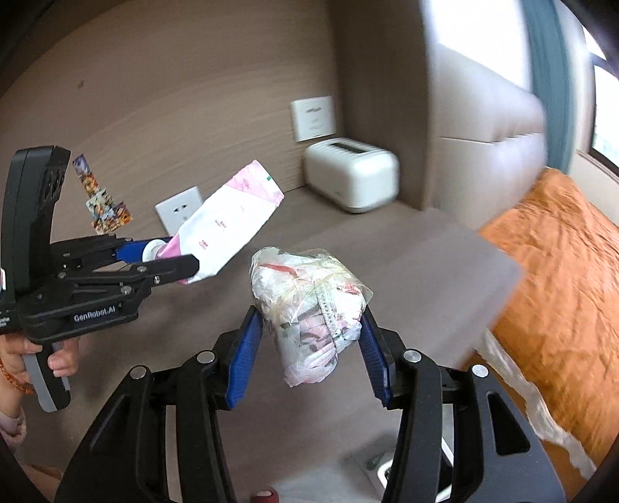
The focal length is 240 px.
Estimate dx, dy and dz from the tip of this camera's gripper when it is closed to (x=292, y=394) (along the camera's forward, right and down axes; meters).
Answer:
(0.065, -0.015, 0.094)

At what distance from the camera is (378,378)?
7.3 cm

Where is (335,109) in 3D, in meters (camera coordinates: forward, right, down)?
(0.427, 0.057, -0.302)

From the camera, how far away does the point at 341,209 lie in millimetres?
413

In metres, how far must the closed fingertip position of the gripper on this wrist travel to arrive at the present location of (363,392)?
0.12

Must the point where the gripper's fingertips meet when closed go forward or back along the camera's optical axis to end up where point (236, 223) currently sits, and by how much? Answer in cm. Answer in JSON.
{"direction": "forward", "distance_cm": 5.3}

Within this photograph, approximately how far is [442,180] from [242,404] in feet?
2.00

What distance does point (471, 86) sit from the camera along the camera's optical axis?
0.37 meters

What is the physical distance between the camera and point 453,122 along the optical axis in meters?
0.42

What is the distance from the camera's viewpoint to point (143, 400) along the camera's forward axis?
0.161 feet

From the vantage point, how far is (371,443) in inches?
5.87

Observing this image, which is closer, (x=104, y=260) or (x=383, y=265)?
(x=104, y=260)

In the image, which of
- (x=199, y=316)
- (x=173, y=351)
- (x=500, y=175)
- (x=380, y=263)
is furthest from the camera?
(x=500, y=175)

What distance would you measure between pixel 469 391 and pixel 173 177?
45.6cm

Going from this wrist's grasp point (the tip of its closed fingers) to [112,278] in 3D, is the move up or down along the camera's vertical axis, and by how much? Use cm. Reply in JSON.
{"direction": "up", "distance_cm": 2.2}

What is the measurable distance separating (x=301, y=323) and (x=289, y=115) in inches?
16.75

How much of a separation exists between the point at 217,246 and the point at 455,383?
0.574 ft

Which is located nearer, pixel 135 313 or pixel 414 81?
pixel 135 313

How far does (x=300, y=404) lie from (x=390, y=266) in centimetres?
20.2

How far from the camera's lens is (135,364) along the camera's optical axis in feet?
0.73

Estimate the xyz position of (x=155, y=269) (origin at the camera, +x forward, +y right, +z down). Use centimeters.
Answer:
(13.1, -9.9, 1.0)

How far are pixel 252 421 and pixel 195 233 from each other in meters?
0.17

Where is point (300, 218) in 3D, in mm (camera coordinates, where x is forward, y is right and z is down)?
(409, -14, -61)

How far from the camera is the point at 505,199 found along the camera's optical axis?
607 millimetres

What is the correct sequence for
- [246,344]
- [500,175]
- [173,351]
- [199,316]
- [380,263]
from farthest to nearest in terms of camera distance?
[500,175], [380,263], [199,316], [173,351], [246,344]

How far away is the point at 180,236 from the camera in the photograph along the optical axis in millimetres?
163

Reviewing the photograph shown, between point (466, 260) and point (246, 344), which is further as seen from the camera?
point (466, 260)
